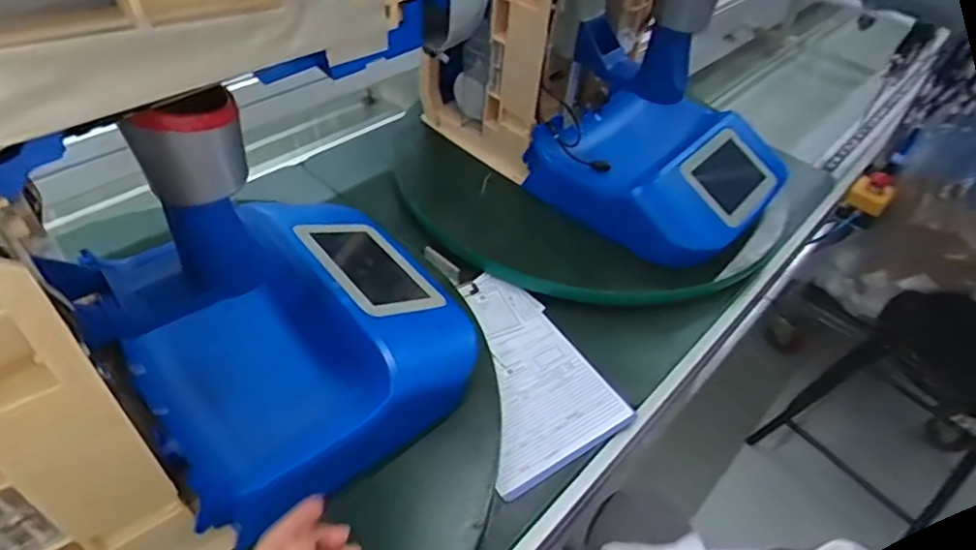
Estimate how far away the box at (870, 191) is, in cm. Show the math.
Edge pixels: (884, 172), (860, 211)
Physical size ≈ 10.3 cm
Size in pixels = √((884 - 860)² + (211 - 172)²) = 46 px
Focal length ≈ 580 px
Distance from the camera = focal length · physical size / size in pixels = 580 · 10.3 / 46 = 129.9 cm
